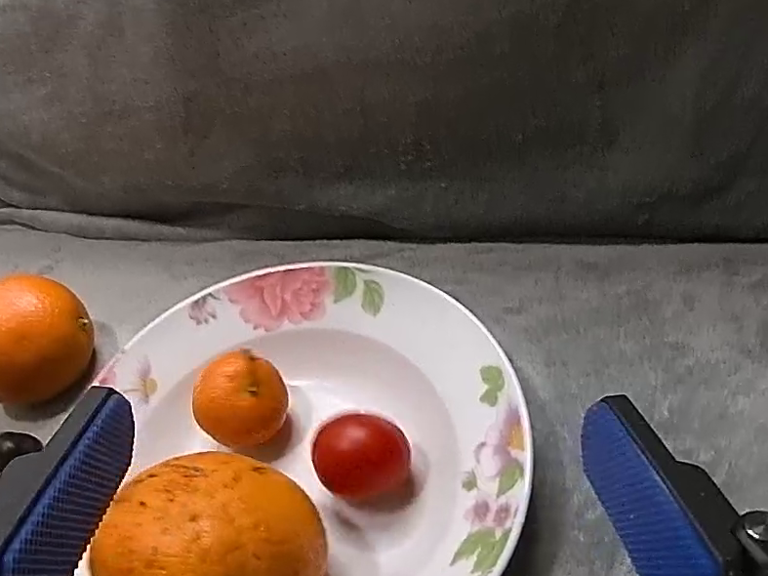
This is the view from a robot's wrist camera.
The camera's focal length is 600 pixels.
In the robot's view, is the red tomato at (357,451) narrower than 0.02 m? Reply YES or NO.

NO

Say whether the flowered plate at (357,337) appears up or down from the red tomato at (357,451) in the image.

up

